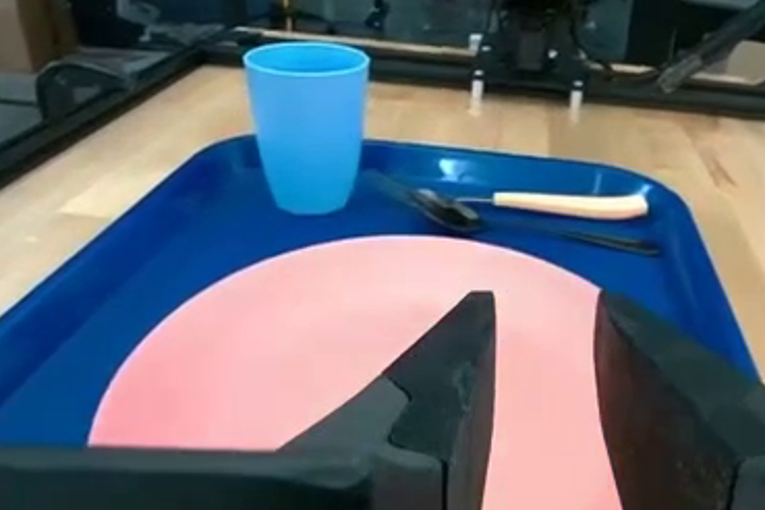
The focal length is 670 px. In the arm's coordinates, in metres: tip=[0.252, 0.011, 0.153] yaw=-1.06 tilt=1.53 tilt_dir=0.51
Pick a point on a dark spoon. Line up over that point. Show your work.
Dark spoon: at (440, 208)
Spot straight below the gripper: below the image
Offset right in the image ≈ -0.027 m
Offset up in the image ≈ 0.340 m
Image right, in the arm's axes = (cos(yaw), sin(yaw)) = (cos(-1.06), sin(-1.06)) = (0.489, -0.872)
Image up, in the arm's axes = (-sin(yaw), cos(yaw)) = (0.872, 0.489)
Move = offset right × image right + offset up × image up = -0.027 × (0.489, -0.872) + 0.340 × (0.872, 0.489) = (0.283, 0.190) m
New position = tip + move = (0.252, 0.011) + (0.283, 0.190) = (0.535, 0.201) m
Distance to move = √(0.283² + 0.190²) = 0.341 m
Lined up before the move (within 0.02 m)? 0.341 ≥ 0.02, so no
